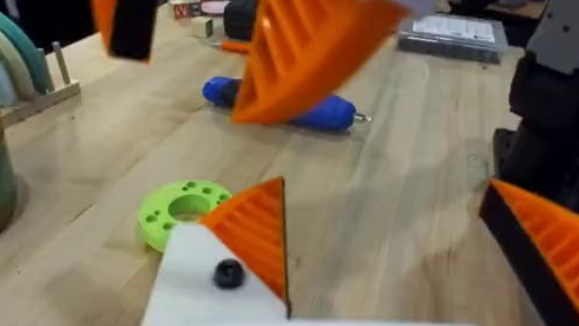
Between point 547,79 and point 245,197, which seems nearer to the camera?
point 245,197

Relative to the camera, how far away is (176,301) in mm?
122

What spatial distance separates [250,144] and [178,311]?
0.41m

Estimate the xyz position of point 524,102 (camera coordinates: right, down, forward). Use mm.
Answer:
(224, -58, 414)

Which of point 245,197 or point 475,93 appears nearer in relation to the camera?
point 245,197

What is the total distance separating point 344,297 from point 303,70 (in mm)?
270

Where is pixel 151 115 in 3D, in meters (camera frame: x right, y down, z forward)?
(-0.181, -0.063, 0.563)

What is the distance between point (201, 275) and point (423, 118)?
1.726ft

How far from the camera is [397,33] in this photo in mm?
888

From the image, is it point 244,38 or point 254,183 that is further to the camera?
point 244,38

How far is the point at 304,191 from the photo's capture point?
1.483 ft

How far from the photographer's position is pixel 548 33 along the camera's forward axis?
375mm

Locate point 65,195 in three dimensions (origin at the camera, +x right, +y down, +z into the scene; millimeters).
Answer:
(-223, 32, 424)

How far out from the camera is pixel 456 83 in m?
0.71

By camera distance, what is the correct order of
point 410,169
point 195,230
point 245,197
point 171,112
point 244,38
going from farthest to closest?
point 244,38
point 171,112
point 410,169
point 245,197
point 195,230

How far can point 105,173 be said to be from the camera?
0.46 metres

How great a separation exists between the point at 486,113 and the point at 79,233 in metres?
0.55

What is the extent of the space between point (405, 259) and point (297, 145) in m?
0.20

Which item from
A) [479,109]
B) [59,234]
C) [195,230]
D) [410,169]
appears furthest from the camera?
[479,109]

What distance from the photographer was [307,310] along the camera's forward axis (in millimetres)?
332

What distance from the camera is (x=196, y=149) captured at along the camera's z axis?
50.4 centimetres

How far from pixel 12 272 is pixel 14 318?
4.8 cm

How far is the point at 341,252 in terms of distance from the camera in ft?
1.26
